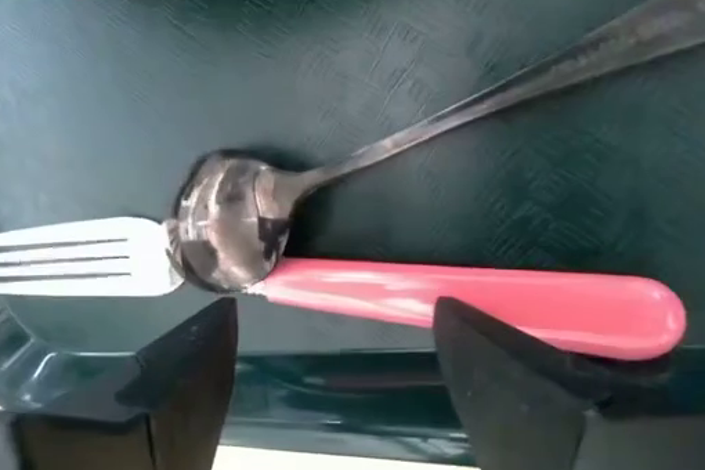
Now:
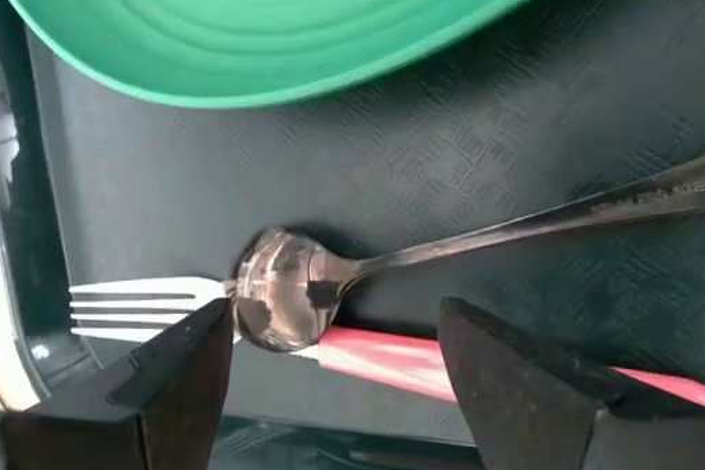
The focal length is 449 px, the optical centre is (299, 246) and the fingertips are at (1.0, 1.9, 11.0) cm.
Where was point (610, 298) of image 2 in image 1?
[528, 181]
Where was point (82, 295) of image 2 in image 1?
out of view
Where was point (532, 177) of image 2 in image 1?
[445, 60]
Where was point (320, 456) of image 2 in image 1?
[285, 391]
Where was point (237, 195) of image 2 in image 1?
[145, 118]
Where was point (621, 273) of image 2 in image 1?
[537, 152]
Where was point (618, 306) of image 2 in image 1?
[533, 188]
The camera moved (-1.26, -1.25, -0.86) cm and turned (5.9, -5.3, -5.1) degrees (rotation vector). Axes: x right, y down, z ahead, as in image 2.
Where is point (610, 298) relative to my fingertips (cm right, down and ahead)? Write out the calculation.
Same point in image 1: (528, 181)
Lens distortion: small
Without the rotation = (528, 181) rotated by (-5.9, 5.3, 5.1) degrees = (584, 249)
Parallax in y = 249 − 298 = -49 px
Pixels from centre = 249 − 246 = 3 px
Depth = (focal length × move down − pixels from centre × move ahead) ÷ parallax = (449 × (-1.25) − 3 × (-0.86)) ÷ (-49) = (-561.25 − (-2.58)) ÷ (-49) = -558.67 ÷ (-49) = 11.4 cm
Right of the camera = (x − centre x) × depth ÷ focal length = (610 − 299) × 11.4 ÷ 449 = 7.9 cm
Down from the camera = (y − centre y) × depth ÷ focal length = (298 − 246) × 11.4 ÷ 449 = 1.3 cm
From the fingertips = (right, down, depth) − fingertips = (7.9, 1.3, 11.4) − (1.0, 1.9, 11.0) = (6.9, -0.6, 0.4) cm
Would the fingertips close on that exact spot? no
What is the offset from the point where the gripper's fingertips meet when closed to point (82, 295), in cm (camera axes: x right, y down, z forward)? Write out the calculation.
Same point in image 1: out of view, so can't triangulate
Depth by eye ≈ 21.1 cm
Right of the camera = (x − centre x) × depth ÷ focal length = (82 − 299) × 21.1 ÷ 449 = -10.2 cm
Down from the camera = (y − centre y) × depth ÷ focal length = (295 − 246) × 21.1 ÷ 449 = 2.3 cm
From the fingertips = (right, down, depth) − fingertips = (-10.2, 2.3, 21.1) − (1.0, 1.9, 11.0) = (-11.2, 0.4, 10.1) cm
Would the fingertips close on that exact spot? no
